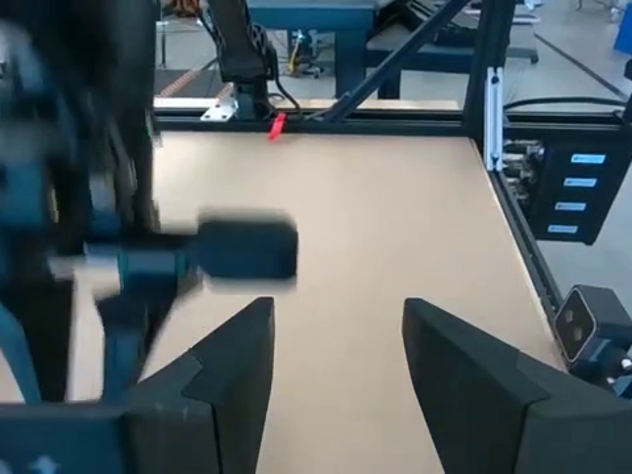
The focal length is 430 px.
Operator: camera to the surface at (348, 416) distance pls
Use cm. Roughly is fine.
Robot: 31 cm.
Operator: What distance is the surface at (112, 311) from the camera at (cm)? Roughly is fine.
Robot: 17 cm.
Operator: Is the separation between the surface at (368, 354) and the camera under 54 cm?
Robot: Yes.
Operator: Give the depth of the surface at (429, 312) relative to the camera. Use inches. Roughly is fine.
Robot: 4 in.
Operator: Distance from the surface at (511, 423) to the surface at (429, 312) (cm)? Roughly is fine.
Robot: 4 cm.
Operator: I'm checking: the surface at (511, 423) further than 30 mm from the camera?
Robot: Yes.
